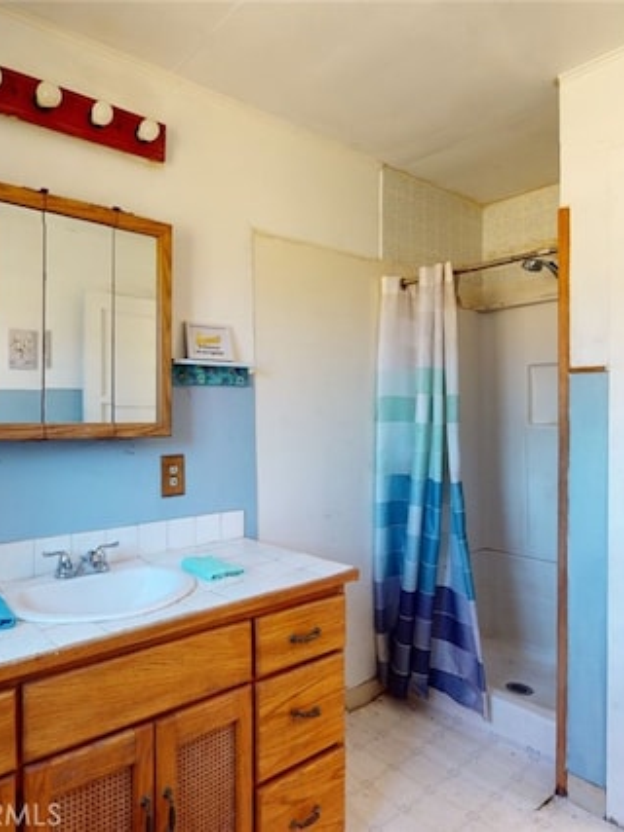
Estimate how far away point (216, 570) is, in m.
1.510
